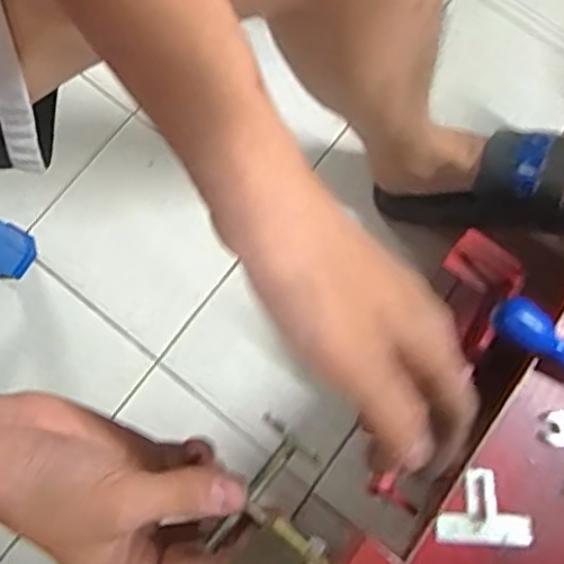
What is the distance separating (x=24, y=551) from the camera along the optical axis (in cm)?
69.4

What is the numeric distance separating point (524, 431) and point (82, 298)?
16.83 inches

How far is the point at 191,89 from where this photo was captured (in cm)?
24.9

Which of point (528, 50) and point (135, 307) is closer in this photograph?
point (135, 307)

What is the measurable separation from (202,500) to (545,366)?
1.316ft

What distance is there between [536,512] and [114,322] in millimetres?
412

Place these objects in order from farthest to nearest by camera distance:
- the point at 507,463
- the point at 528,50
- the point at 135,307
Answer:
the point at 528,50, the point at 135,307, the point at 507,463

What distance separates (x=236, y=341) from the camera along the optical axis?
2.474 feet

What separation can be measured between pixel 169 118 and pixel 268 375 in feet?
1.675

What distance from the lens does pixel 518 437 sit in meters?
0.603

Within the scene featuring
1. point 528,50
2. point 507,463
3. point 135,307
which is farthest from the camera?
point 528,50

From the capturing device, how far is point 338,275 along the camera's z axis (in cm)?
24.6

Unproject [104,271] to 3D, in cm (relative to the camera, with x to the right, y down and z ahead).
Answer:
(-19.5, -1.1, 73.6)

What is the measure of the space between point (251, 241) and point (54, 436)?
13.3 cm

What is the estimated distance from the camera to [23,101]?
378mm

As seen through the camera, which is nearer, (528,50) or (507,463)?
(507,463)

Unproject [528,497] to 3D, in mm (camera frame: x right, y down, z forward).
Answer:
(178, 158, 590)

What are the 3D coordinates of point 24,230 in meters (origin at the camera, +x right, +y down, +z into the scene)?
(-0.282, -0.056, 0.719)

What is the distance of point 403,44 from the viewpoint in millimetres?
486

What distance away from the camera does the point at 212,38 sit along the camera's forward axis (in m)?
0.246

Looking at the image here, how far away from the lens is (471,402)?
305 mm

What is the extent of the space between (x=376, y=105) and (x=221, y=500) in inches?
13.13
